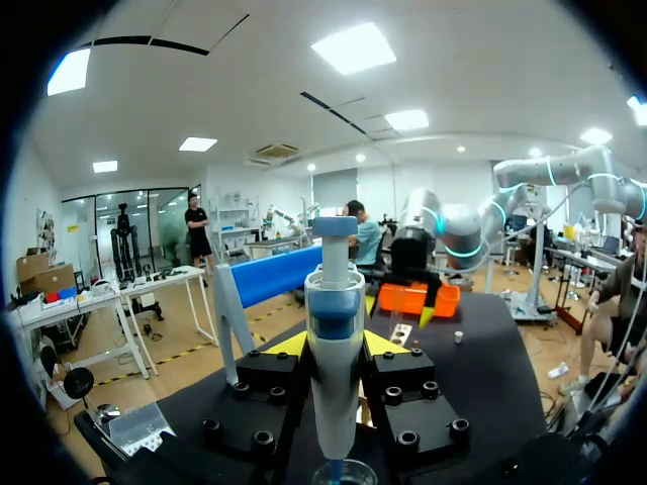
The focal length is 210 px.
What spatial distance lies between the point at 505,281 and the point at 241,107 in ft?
15.863

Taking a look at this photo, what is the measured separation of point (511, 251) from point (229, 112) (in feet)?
18.719

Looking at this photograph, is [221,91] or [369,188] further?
[369,188]

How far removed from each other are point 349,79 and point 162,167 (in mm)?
4363

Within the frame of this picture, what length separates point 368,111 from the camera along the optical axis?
8.480ft

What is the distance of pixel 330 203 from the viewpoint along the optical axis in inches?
242.51

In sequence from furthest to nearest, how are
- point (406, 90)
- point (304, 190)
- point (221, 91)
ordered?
point (304, 190) > point (406, 90) > point (221, 91)

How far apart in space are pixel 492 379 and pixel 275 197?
19.683ft

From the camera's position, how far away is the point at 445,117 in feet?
8.224

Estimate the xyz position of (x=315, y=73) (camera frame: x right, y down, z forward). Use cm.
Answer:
(-18.2, -184.4, 162.7)

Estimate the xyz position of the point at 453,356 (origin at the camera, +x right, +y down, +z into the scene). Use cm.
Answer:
(29.1, 25.2, 42.0)

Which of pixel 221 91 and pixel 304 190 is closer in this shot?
pixel 221 91

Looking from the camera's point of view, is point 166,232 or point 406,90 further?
point 166,232

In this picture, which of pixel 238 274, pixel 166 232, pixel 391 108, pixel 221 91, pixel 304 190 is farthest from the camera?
pixel 304 190

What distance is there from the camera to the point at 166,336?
168.7cm

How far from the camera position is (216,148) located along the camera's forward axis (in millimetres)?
3276

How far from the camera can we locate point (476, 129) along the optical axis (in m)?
2.667

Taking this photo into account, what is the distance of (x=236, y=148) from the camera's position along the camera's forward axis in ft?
11.513

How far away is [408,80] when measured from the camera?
5.583 feet

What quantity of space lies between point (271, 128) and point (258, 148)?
94.3cm

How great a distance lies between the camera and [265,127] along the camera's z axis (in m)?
2.867

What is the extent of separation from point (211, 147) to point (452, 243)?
13.827 ft

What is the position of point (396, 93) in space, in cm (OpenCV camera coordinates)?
(77.6, -196.2, 202.6)
